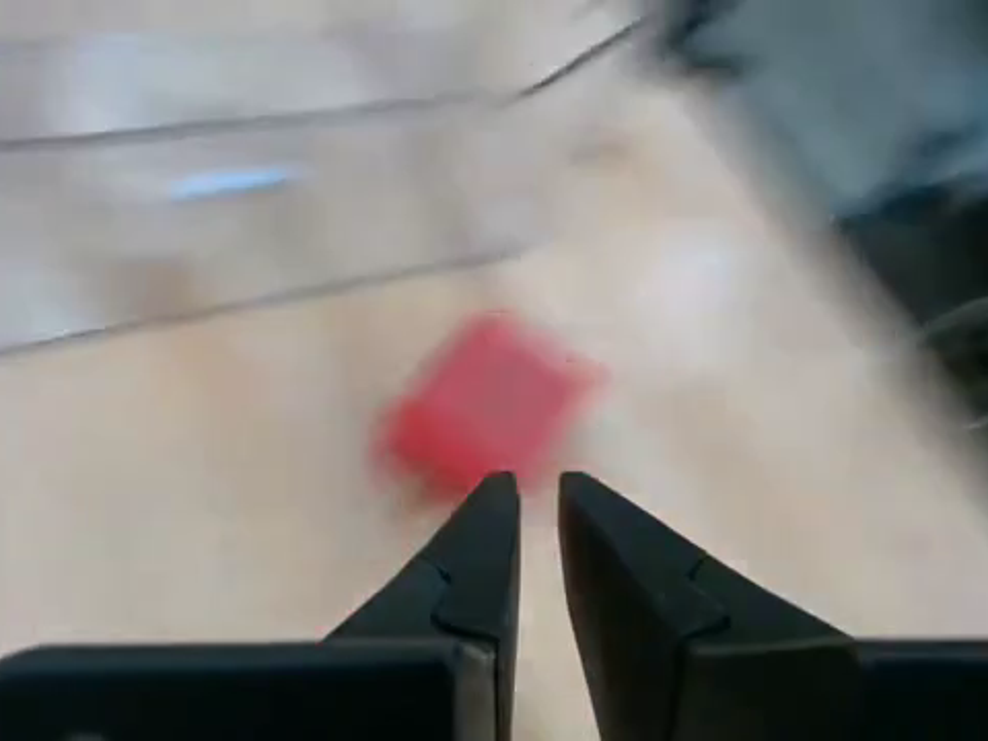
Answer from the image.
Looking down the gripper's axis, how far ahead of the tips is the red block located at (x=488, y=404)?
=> ~9.2 centimetres
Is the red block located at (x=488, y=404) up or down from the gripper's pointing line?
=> down
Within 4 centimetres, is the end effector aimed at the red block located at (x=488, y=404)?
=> yes
